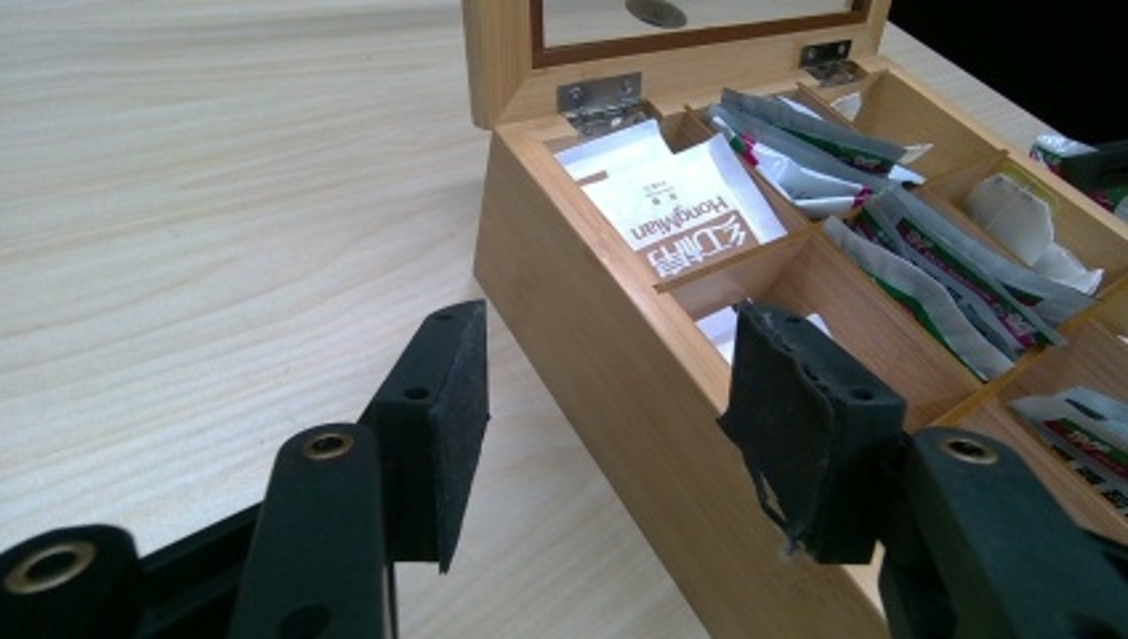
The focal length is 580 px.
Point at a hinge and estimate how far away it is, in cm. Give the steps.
Position in the image: (597, 102)
Opposite edges: (597, 81), (605, 131)
Apparent size = √((605 - 597)² + (131 - 81)²) = 51 px
True size ≈ 1.9 cm
Depth = focal length × true size / apparent size = 580 × 1.9 / 51 = 21.6 cm
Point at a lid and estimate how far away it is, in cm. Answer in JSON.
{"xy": [703, 46], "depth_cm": 22.8}
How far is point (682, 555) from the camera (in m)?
0.177
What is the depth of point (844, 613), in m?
0.126
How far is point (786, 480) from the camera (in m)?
0.085
